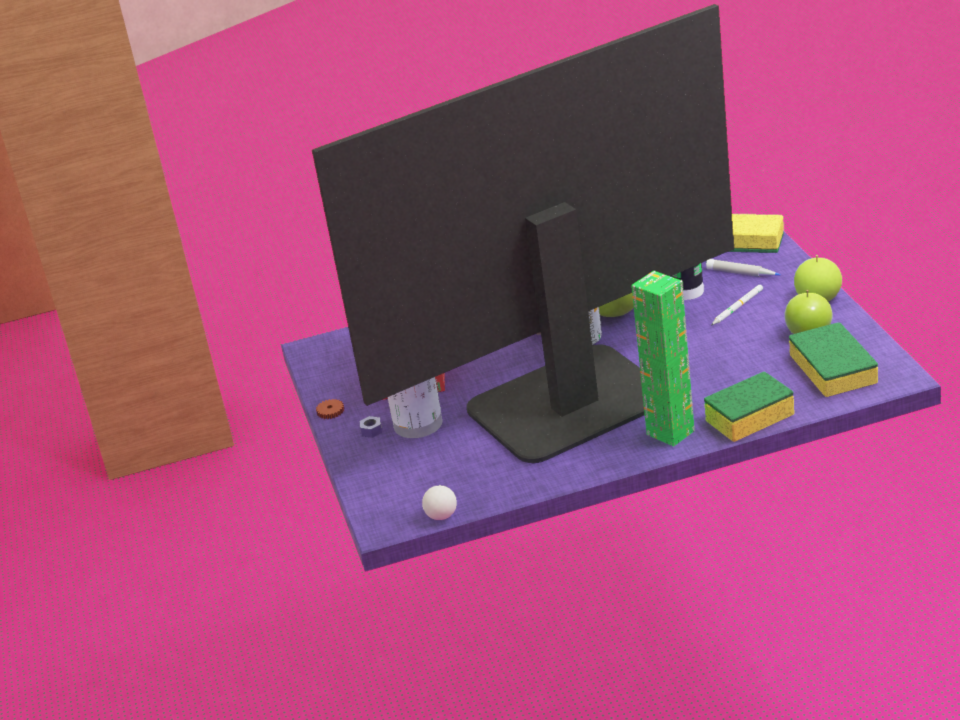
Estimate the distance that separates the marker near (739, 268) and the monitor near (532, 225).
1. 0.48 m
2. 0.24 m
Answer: 1.
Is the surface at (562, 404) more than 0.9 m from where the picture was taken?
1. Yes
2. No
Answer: 1.
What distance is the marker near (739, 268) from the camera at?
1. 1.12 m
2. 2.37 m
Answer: 2.
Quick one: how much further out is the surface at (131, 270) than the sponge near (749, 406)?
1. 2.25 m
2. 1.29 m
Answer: 2.
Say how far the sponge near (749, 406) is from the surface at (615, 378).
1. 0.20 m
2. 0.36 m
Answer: 1.
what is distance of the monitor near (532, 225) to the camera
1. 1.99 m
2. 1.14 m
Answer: 1.
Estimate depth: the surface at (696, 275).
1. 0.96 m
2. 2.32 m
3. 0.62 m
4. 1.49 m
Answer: 2.
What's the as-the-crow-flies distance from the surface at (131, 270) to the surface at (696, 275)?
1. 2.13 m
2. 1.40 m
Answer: 2.
